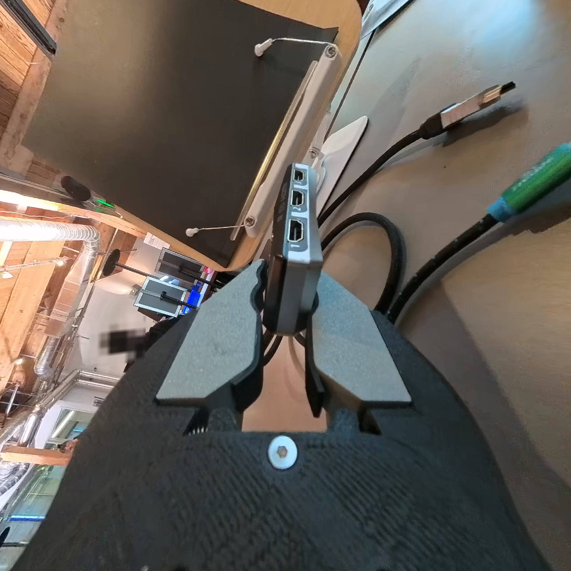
Quick one: the spot at pixel (551, 77) nearer the lens than the spot at pixel (219, 48)?
yes
Check whether the distance from the camera to the spot at pixel (446, 332) exceeds 10 inches.
no
Which object, the spot at pixel (176, 122) or the spot at pixel (355, 226), has more distance to the camera?
spot at pixel (176, 122)
how far away is the spot at pixel (211, 382) from the camera in this shot
In inches, please. Round it.
3
